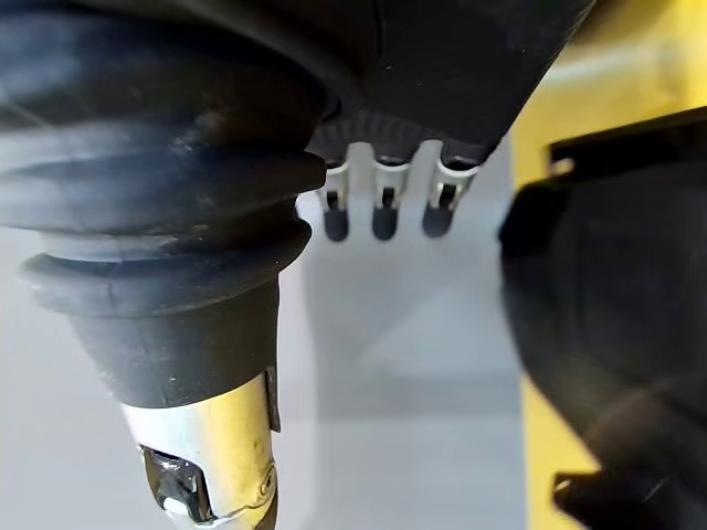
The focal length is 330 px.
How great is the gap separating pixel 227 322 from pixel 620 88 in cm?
16.5

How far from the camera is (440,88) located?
71 mm

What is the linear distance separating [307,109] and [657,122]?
0.405 feet

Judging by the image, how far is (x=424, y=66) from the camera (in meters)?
0.065

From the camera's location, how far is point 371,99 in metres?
0.075

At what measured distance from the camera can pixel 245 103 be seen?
4.9cm

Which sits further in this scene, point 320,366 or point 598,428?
point 320,366

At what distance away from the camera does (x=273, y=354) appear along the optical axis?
0.269 feet

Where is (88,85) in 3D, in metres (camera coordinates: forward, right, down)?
(0.039, -0.030, -0.023)

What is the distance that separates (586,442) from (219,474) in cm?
16.4

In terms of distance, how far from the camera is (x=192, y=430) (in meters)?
0.073

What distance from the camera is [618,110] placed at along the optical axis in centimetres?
12.9

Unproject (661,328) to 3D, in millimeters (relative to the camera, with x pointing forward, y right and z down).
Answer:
(114, 108, 17)

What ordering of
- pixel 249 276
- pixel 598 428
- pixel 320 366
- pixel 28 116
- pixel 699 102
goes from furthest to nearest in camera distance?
pixel 320 366 > pixel 598 428 > pixel 699 102 > pixel 249 276 > pixel 28 116

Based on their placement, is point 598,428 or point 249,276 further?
point 598,428

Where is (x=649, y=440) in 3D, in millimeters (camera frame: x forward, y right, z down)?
(122, 112, 59)

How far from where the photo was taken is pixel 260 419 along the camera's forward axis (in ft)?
0.268

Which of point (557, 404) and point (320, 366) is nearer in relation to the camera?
point (557, 404)

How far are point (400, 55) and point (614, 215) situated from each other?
0.121m

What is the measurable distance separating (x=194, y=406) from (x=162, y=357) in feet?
0.047

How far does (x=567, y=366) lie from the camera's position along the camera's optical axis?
16.2 cm

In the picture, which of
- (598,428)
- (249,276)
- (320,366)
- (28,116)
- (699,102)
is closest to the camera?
(28,116)

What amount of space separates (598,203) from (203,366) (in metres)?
0.162
